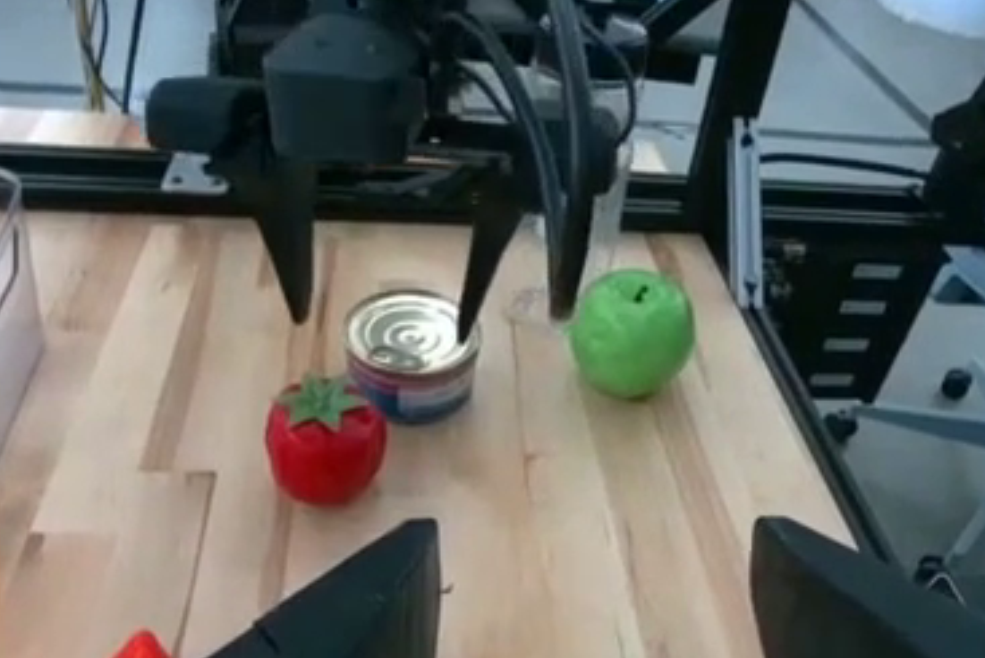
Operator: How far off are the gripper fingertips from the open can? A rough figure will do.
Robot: 42 centimeters
